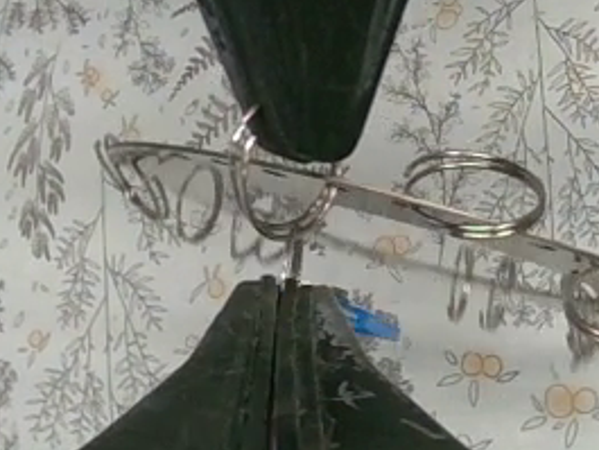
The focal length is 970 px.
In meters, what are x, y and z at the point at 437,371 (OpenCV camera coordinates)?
(0.057, 0.060, 0.401)

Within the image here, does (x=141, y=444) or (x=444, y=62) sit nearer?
(x=141, y=444)

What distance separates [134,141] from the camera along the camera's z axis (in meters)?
0.47

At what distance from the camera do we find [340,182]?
400 mm

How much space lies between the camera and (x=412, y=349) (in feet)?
1.33

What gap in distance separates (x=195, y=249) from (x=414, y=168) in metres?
0.11

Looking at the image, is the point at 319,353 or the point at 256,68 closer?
the point at 319,353

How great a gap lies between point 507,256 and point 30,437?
23.7 cm

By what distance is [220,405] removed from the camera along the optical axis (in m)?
0.09

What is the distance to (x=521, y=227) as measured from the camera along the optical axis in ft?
1.29

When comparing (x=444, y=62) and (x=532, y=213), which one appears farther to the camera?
(x=444, y=62)

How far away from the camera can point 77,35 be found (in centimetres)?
49.5

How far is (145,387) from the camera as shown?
1.459 ft

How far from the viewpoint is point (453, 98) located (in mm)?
419

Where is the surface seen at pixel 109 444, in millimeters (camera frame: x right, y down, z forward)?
(-17, 19, 86)

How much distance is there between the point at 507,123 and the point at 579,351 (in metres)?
0.10

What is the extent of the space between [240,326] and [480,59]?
322 mm

